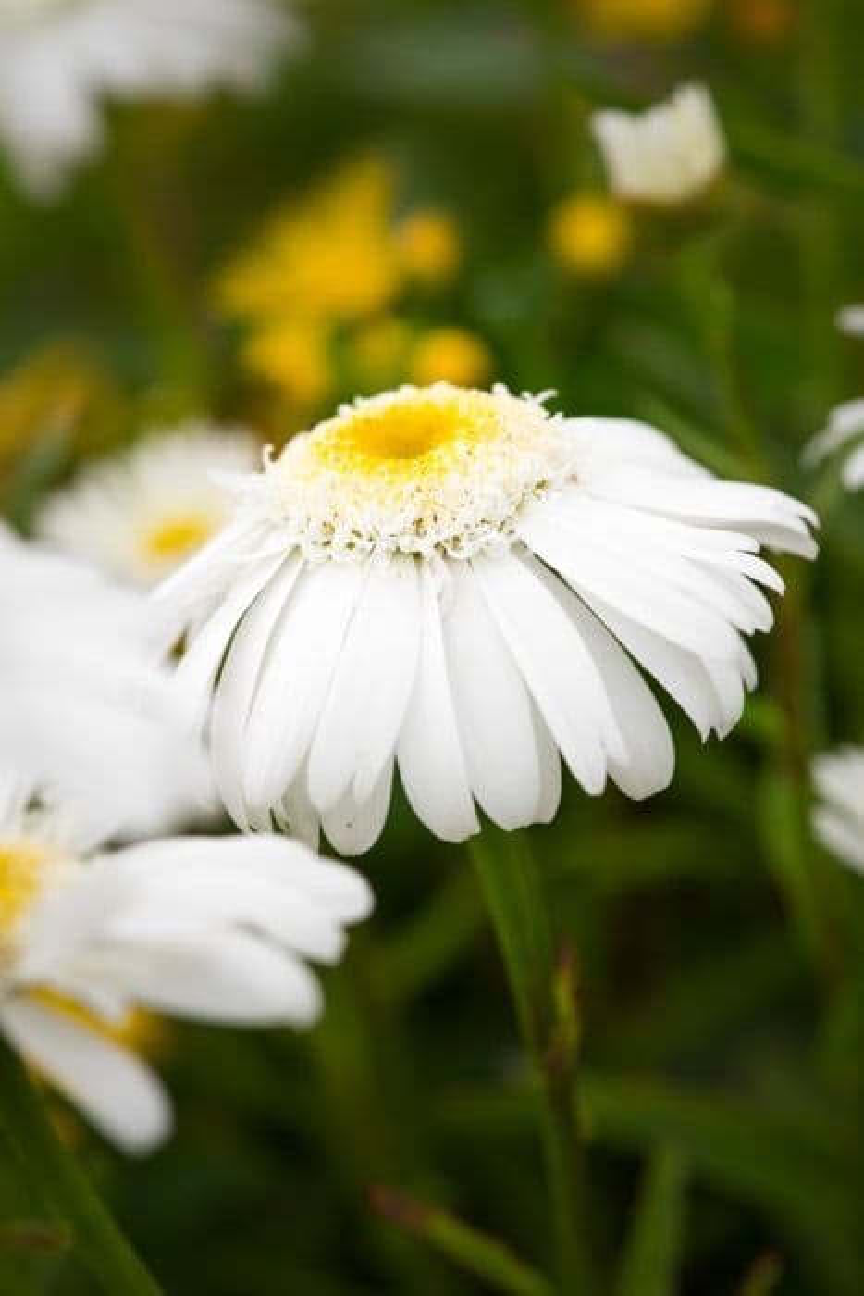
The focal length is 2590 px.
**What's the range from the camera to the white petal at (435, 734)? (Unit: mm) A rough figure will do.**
Depth: 240 mm.

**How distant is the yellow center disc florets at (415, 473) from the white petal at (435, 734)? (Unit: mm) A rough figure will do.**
36 mm

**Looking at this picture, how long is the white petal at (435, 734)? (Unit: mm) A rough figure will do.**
Roughly 25 mm.

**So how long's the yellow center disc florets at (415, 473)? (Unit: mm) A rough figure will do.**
33 mm or so.

